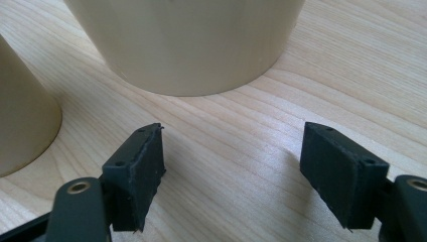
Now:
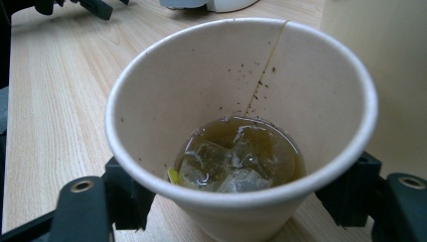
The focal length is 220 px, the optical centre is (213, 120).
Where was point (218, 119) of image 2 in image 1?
out of view
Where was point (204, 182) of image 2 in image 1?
out of view
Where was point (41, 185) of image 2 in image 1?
out of view
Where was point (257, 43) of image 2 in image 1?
out of view
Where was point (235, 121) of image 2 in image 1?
out of view
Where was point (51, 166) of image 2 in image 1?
out of view
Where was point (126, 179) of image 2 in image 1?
on the gripper
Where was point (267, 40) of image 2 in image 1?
out of view
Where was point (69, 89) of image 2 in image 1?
out of view
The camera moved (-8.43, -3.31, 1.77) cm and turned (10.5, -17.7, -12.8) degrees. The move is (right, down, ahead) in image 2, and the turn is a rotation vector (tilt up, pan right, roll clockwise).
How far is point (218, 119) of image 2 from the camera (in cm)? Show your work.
Same point in image 1: out of view, so can't triangulate
Estimated depth ≈ 11.9 cm
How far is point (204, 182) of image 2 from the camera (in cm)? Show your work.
Same point in image 1: out of view, so can't triangulate
Estimated depth ≈ 9.3 cm
